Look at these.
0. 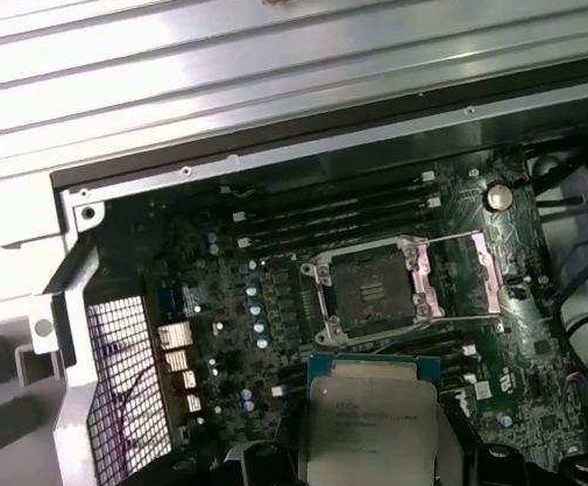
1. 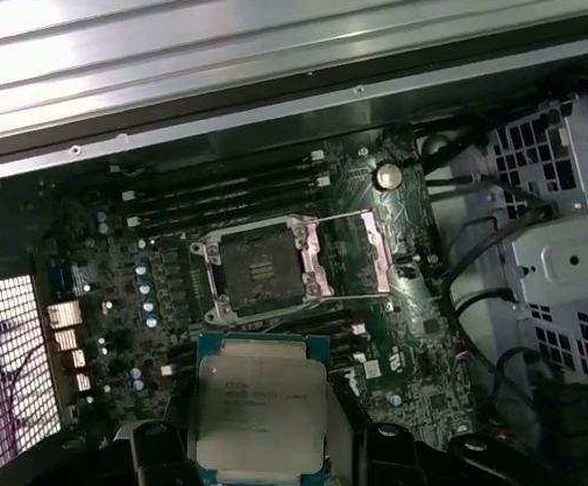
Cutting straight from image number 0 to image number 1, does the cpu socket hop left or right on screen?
left

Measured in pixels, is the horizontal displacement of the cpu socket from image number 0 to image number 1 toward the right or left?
left

